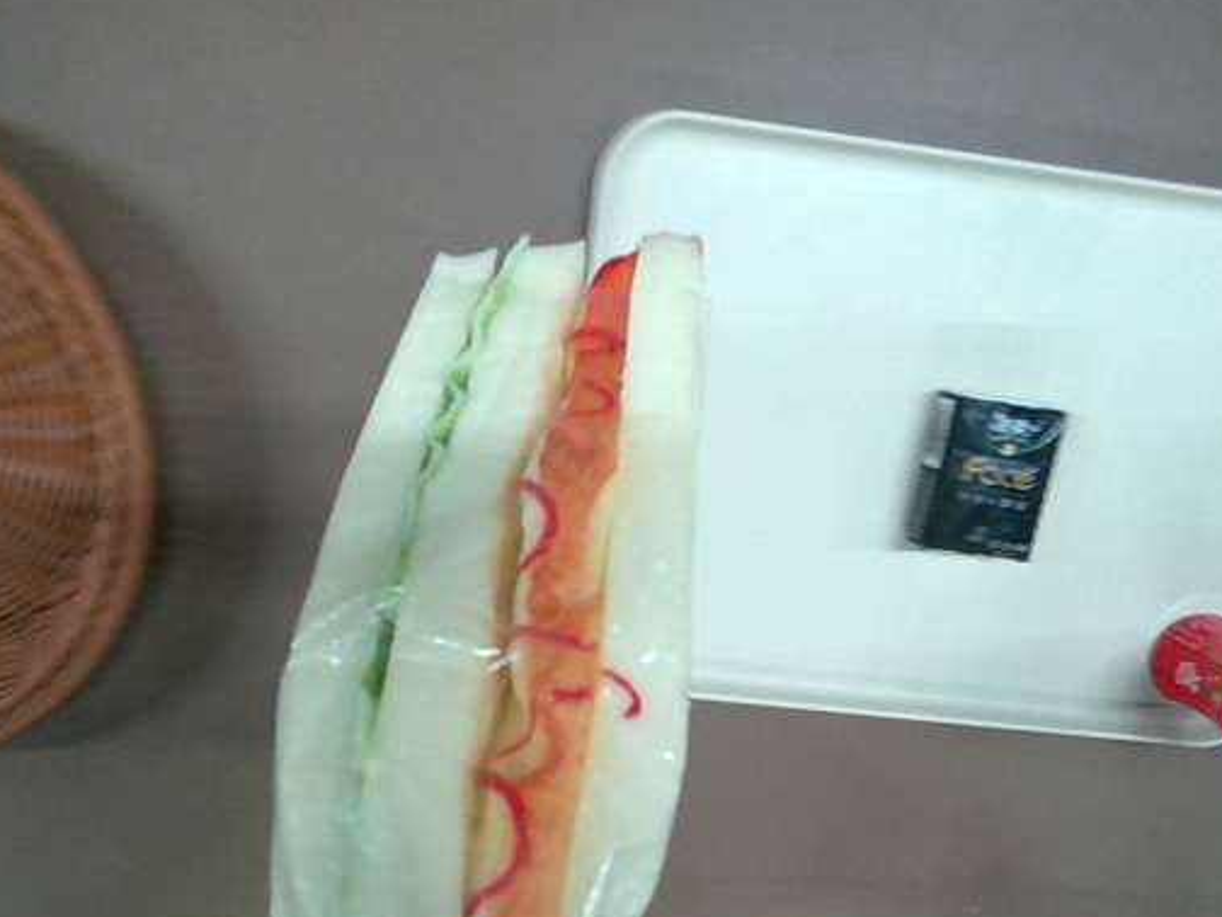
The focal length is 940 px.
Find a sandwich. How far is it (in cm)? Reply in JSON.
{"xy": [483, 709], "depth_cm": 10.7}
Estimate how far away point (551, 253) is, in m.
0.151
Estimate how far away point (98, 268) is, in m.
0.419
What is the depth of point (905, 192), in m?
0.421
